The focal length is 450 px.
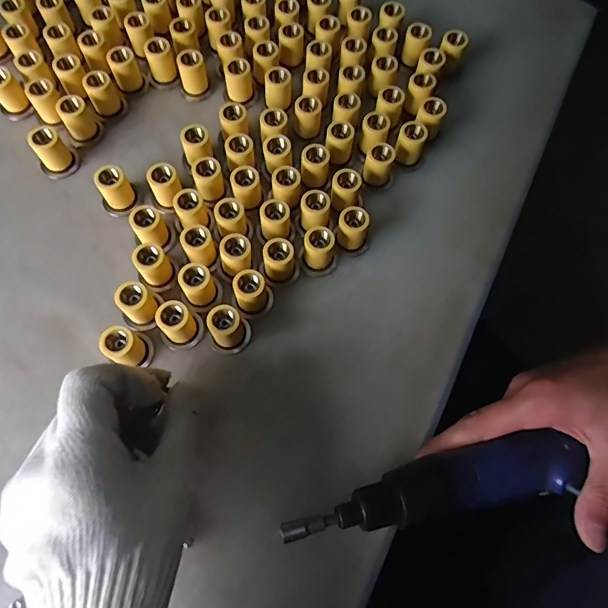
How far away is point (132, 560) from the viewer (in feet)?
0.667

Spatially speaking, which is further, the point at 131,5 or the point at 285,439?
the point at 131,5

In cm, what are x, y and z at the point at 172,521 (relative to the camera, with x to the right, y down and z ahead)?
(-6.3, 10.4, 21.7)

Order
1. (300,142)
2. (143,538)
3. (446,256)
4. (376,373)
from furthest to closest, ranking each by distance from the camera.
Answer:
1. (300,142)
2. (446,256)
3. (376,373)
4. (143,538)

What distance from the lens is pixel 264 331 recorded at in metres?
0.334

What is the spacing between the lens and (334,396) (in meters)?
0.317

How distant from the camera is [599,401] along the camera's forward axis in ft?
0.869

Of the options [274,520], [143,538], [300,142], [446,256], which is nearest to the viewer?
[143,538]

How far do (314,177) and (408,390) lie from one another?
7.15 inches

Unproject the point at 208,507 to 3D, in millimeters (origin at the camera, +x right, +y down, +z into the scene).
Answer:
(-60, 127, 284)

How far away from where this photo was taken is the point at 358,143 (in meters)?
0.392

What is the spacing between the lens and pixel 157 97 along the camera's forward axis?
40.7 cm

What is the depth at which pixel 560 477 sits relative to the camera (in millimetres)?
273

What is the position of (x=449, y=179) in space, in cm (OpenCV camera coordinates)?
(12.7, -10.9, 39.5)

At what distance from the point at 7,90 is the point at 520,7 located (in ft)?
1.591

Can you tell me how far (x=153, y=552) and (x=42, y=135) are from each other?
0.311 m

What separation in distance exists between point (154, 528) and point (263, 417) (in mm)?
107

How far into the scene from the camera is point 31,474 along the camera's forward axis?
0.676 ft

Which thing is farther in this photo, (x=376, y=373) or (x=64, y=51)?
(x=64, y=51)

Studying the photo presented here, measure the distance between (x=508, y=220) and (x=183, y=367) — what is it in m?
0.290

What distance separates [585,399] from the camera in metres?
0.267

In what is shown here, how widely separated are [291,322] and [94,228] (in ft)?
0.569

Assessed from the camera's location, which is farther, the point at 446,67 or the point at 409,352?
the point at 446,67
